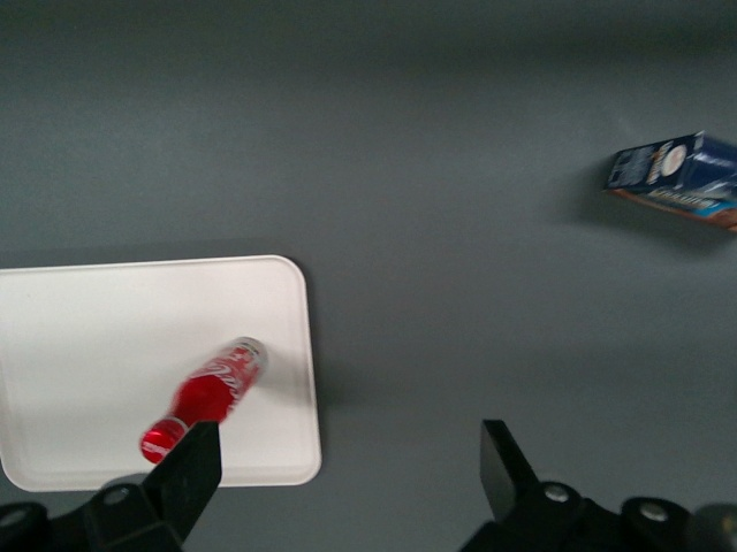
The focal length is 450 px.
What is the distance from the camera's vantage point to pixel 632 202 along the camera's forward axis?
45.2 centimetres

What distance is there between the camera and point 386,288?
476mm

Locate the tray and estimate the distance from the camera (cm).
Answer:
[104,322], 49.1 cm

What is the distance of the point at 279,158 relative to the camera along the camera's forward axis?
1.500 ft

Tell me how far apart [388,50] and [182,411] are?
38.0 centimetres

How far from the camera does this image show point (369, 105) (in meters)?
0.45

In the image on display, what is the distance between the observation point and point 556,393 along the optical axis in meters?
0.49

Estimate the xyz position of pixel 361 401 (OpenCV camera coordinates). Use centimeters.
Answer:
(-1.5, 14.1, 49.8)

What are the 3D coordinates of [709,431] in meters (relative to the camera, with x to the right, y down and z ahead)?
(0.374, 0.174, 0.489)

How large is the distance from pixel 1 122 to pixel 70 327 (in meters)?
0.23

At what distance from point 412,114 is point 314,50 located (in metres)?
0.12

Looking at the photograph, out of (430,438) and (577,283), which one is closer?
(577,283)

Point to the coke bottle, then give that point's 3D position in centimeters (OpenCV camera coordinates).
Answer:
[206, 396], at (-13.8, 9.9, 36.6)

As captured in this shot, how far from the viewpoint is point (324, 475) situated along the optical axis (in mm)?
513

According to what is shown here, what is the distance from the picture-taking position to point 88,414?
0.51 meters

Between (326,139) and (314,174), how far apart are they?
3.7cm

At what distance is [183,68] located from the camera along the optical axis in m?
0.45

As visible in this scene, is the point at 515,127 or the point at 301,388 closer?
the point at 515,127
